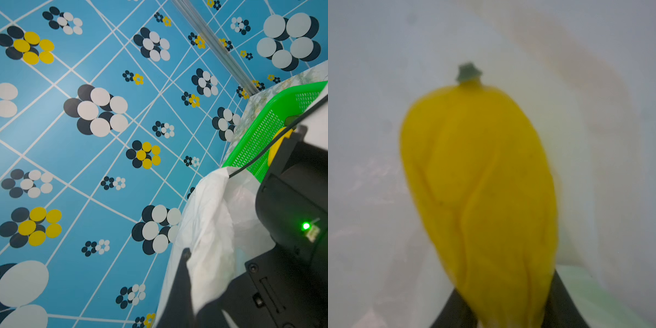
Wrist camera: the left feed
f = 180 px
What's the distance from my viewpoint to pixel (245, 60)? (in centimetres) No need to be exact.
approx. 76 cm
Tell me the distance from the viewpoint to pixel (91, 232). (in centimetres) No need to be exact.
approx. 57 cm
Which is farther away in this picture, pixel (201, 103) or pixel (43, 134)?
pixel (201, 103)
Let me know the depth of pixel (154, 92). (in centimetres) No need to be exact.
approx. 67 cm
